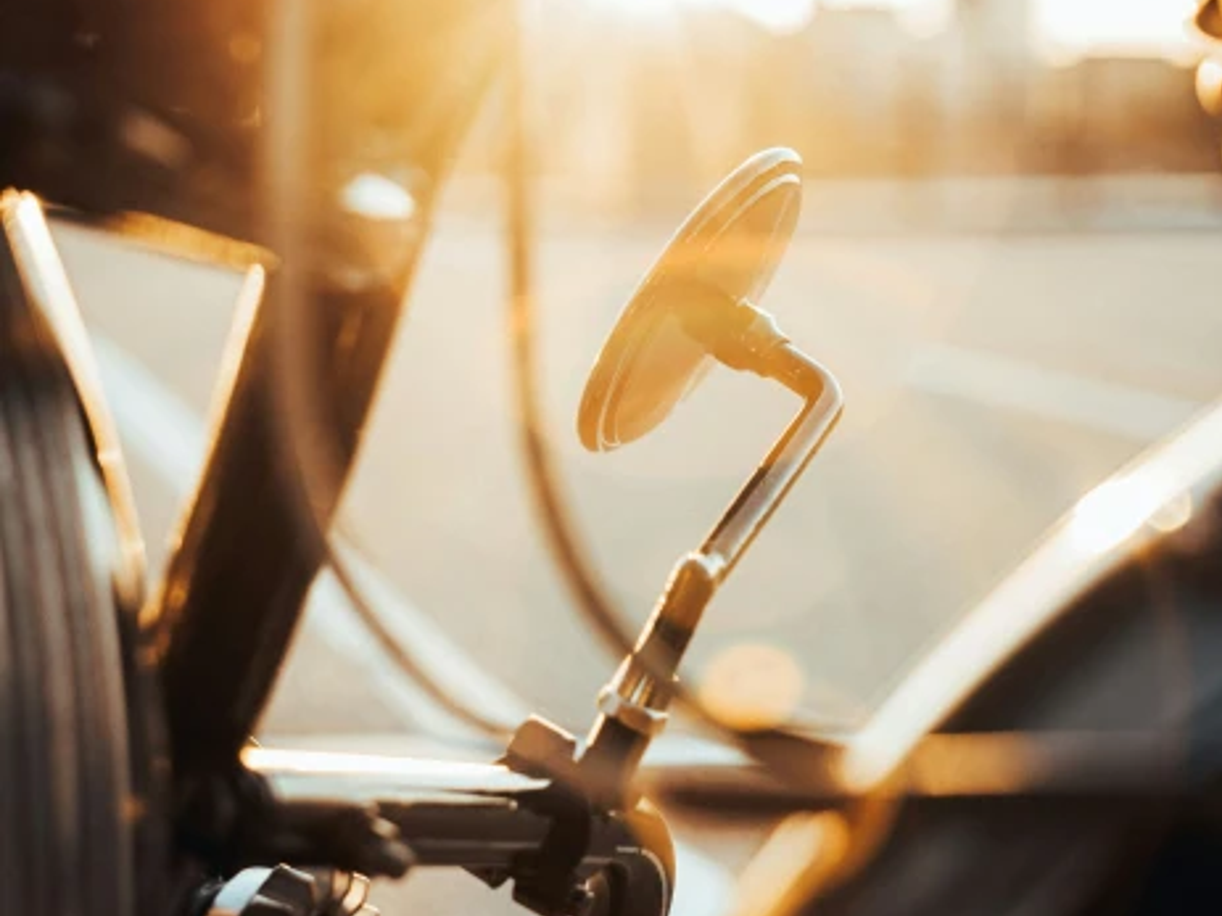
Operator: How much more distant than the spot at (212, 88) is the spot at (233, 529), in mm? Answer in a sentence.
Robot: Compared with the spot at (212, 88), the spot at (233, 529) is farther from the lens by 128 millimeters.
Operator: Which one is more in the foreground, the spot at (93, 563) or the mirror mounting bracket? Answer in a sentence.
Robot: From the camera's viewpoint, the closer of the spot at (93, 563) and the mirror mounting bracket is the spot at (93, 563).
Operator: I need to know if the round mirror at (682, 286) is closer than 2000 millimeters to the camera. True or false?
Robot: True.
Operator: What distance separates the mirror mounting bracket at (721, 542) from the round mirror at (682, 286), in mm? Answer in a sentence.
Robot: Taking depth into account, the mirror mounting bracket at (721, 542) and the round mirror at (682, 286) are 75 millimeters apart.
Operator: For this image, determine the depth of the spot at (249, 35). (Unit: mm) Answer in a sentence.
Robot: Looking through the camera, the spot at (249, 35) is about 817 millimeters away.
